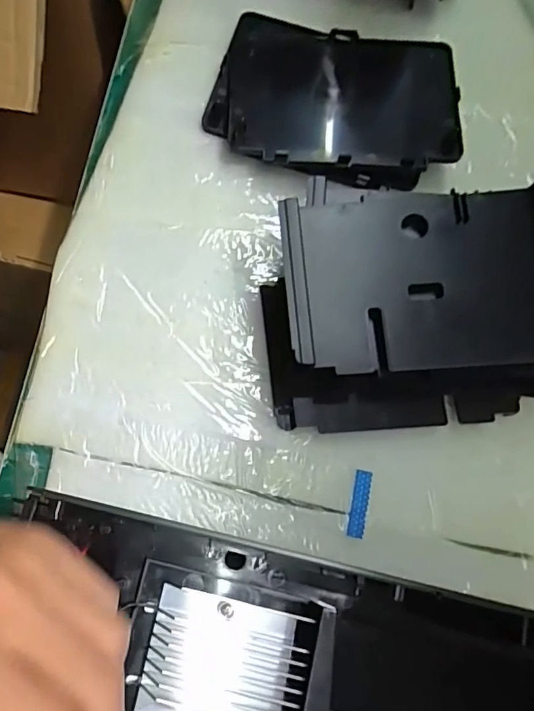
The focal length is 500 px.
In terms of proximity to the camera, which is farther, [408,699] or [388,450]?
[388,450]

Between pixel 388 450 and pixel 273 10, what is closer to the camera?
pixel 388 450

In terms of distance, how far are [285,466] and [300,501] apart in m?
0.03

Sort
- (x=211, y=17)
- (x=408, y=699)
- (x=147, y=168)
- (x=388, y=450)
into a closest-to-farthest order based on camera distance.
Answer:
(x=408, y=699)
(x=388, y=450)
(x=147, y=168)
(x=211, y=17)

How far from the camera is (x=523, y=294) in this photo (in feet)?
1.25

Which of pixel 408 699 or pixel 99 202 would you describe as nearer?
pixel 408 699

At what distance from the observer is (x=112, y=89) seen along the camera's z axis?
18.51 inches

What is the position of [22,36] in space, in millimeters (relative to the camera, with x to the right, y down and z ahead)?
(-196, -246, 406)

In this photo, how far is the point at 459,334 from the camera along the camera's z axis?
36.9cm

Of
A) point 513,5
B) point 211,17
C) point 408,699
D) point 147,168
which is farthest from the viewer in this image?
point 513,5

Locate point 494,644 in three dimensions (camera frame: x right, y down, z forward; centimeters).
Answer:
(14.0, 18.5, 31.8)

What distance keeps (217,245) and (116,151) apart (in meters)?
0.13

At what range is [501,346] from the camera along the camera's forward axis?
366 millimetres

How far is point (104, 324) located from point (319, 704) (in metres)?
0.29

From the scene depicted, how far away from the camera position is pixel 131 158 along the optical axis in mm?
440

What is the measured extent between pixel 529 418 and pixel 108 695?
1.202 ft

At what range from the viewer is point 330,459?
1.221 ft

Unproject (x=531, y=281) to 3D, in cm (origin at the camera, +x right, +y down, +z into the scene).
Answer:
(17.1, -4.4, 38.5)

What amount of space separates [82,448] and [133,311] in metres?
0.11

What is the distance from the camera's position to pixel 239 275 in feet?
1.35

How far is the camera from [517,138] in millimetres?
517

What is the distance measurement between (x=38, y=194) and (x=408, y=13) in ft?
1.69

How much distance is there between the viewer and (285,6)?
515 millimetres
